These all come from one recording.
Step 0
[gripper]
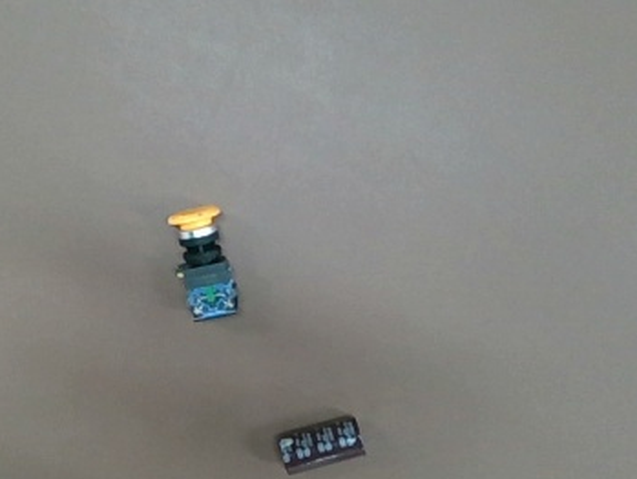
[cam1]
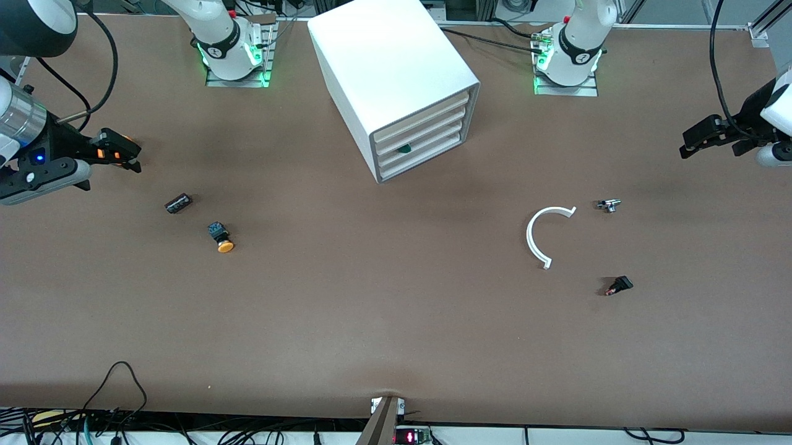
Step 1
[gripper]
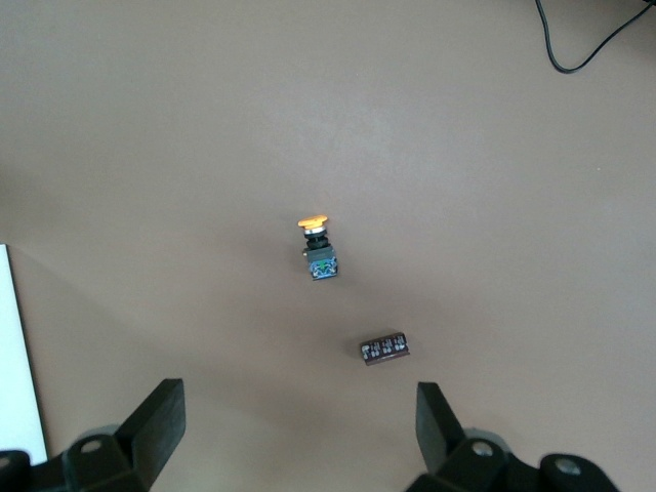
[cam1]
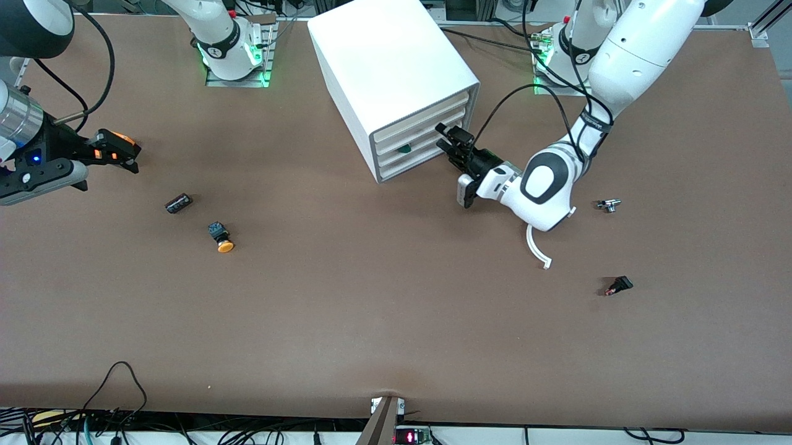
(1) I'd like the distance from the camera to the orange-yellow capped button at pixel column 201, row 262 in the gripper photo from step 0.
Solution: Around 20.2 inches
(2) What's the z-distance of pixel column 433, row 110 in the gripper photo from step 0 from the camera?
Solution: Around 21.3 inches
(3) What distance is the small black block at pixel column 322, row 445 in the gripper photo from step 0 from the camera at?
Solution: Around 21.1 inches
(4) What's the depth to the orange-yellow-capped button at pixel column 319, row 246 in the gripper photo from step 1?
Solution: Around 20.4 inches
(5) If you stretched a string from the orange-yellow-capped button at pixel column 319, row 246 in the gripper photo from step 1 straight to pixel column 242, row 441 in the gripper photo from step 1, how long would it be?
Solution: Around 12.7 inches
